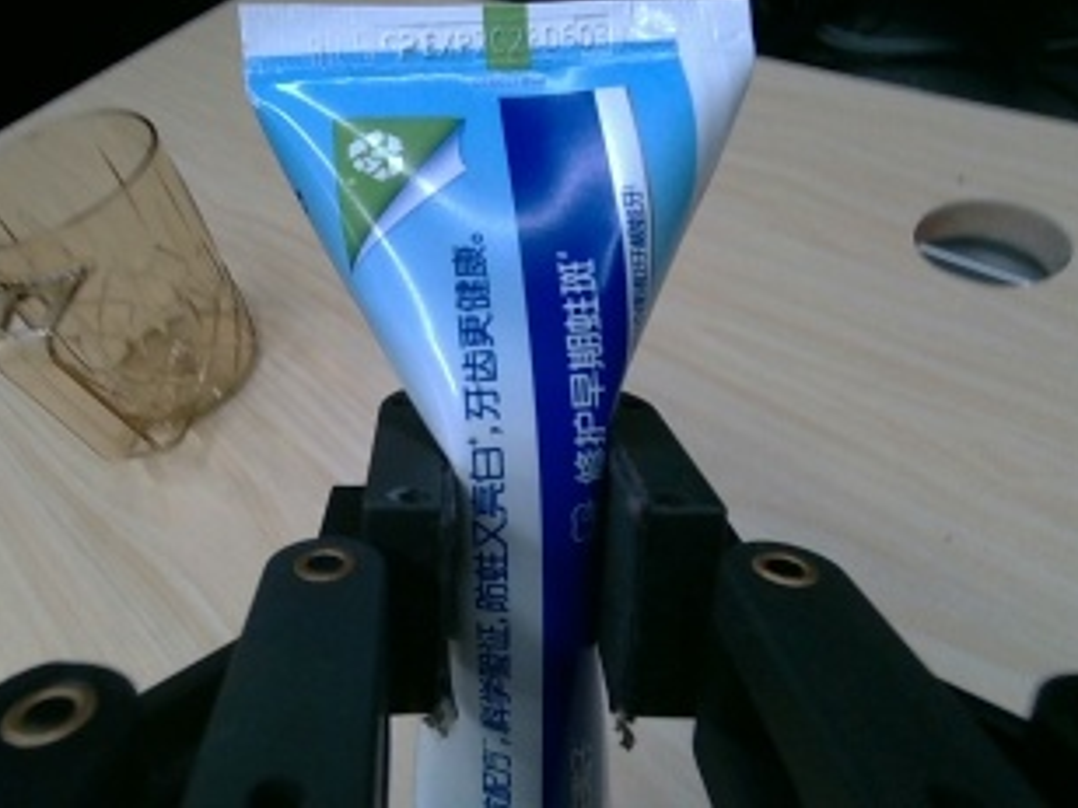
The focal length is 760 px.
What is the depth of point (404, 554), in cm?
7.4
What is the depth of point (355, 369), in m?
0.31
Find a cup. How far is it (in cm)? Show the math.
Pixel: (120, 323)
Opposite edges: (21, 141), (176, 442)
Size in pixels = √((176 − 21)² + (442 − 141)²) = 339 px
Actual size ≈ 12.5 cm
Distance = focal length × actual size ÷ size in pixels = 760 × 12.5 ÷ 339 = 28.0 cm
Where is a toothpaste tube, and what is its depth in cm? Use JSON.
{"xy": [495, 134], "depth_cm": 8.0}
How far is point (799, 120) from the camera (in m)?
0.34
